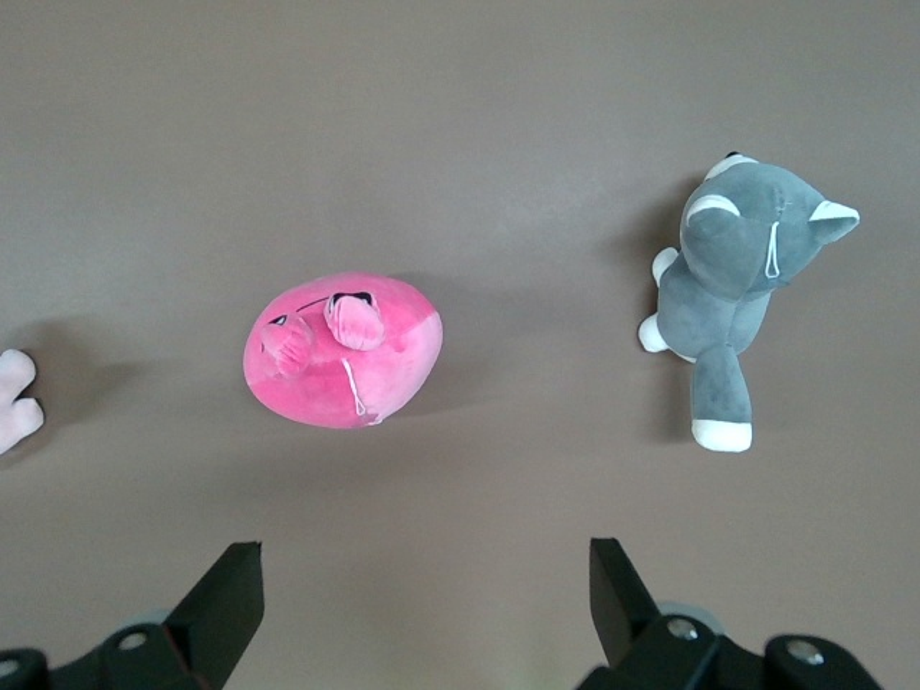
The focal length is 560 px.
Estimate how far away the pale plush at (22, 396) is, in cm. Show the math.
Physical size ≈ 9.5 cm
Edge pixels: (22, 351), (22, 439)
Size in pixels = 439 − 351 = 88 px
Distance from the camera = focal length × physical size / size in pixels = 560 × 9.5 / 88 = 60.5 cm
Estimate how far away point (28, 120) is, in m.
0.582
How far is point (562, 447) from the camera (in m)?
0.630
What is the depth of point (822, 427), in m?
0.628
